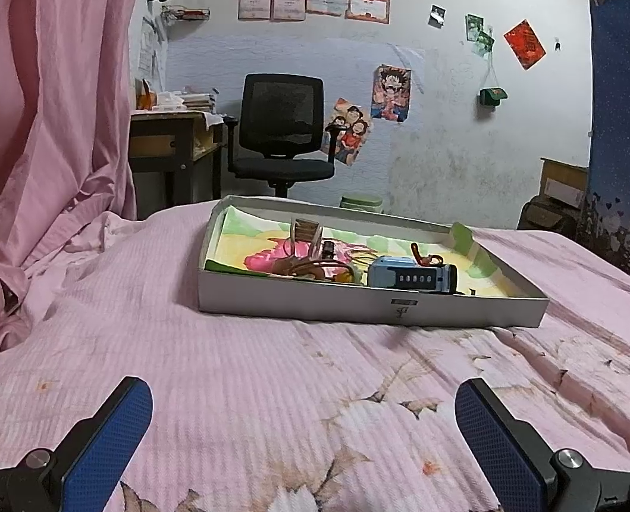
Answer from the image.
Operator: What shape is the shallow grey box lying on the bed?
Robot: Rectangular with low sides
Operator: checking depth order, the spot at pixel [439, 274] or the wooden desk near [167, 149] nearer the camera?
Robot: spot at pixel [439, 274]
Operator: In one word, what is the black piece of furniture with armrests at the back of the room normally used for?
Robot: Sitting
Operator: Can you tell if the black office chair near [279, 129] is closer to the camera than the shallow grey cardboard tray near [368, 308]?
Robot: No
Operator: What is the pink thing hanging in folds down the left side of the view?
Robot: It is a pink curtain.
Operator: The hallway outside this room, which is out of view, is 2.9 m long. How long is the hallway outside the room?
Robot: 2.9 m
